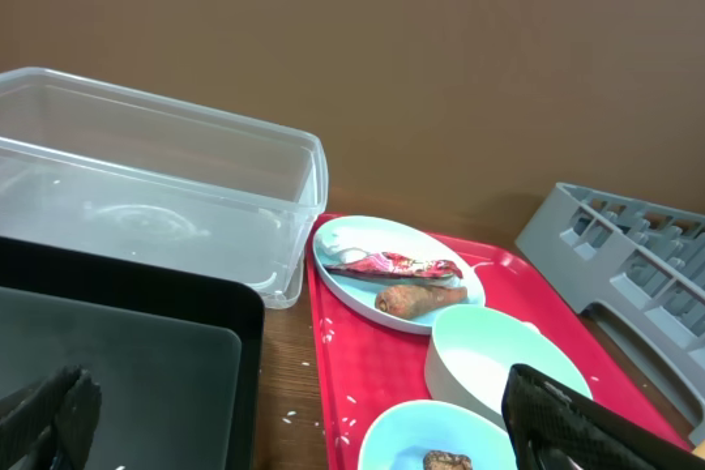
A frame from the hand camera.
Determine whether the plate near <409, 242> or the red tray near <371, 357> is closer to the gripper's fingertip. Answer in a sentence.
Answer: It's the red tray that's closer.
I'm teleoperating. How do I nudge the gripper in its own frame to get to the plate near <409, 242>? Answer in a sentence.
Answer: You'd move 13.0 cm right, 15.8 cm down and 38.3 cm forward.
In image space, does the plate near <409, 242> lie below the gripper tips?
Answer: No.
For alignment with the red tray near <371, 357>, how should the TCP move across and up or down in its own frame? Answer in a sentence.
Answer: You'd move 5.8 cm right and 16.9 cm down.
